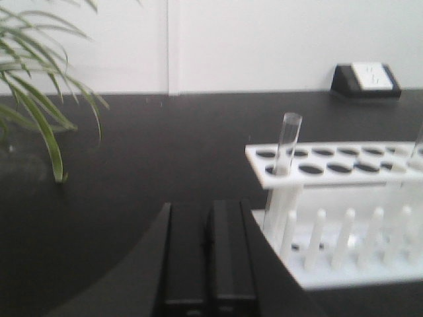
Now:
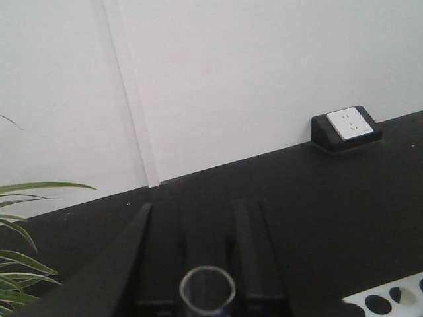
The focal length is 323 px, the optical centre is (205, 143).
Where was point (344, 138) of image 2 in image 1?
[364, 88]
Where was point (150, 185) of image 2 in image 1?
[170, 93]
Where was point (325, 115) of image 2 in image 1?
[350, 63]
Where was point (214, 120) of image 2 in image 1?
[243, 42]
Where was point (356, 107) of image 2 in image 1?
[382, 63]
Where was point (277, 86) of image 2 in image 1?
[310, 23]
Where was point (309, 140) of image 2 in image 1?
[329, 86]
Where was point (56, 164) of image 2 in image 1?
[88, 47]
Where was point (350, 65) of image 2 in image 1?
[385, 19]
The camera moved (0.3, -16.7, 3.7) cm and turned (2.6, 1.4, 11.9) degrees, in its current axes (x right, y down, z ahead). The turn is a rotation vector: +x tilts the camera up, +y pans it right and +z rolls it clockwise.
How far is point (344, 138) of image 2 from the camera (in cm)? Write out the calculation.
Same point in image 1: (364, 88)
Lens distortion: small
With the camera's turn undone = (364, 88) rotated by (-2.6, -1.4, -11.9) degrees = (340, 73)
Disparity in y = 73 − 138 = -65 px
Pixels from centre = 73 − 143 = -70 px
Depth = (focal length × move down − pixels from centre × move ahead) / disparity = (323 × (-16.7) − (-70) × 3.7) / (-65) = (-5394.1 − (-259)) / (-65) = -5135.1 / (-65) = 79.0 cm
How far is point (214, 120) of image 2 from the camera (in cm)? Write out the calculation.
Same point in image 1: (243, 42)
Lens distortion: small
With the camera's turn undone = (243, 42) rotated by (-2.6, -1.4, -11.9) degrees = (215, 53)
Disparity in y = 53 − 120 = -67 px
Pixels from centre = 53 − 143 = -90 px
Depth = (focal length × move down − pixels from centre × move ahead) / disparity = (323 × (-16.7) − (-90) × 3.7) / (-67) = (-5394.1 − (-333)) / (-67) = -5061.1 / (-67) = 75.5 cm
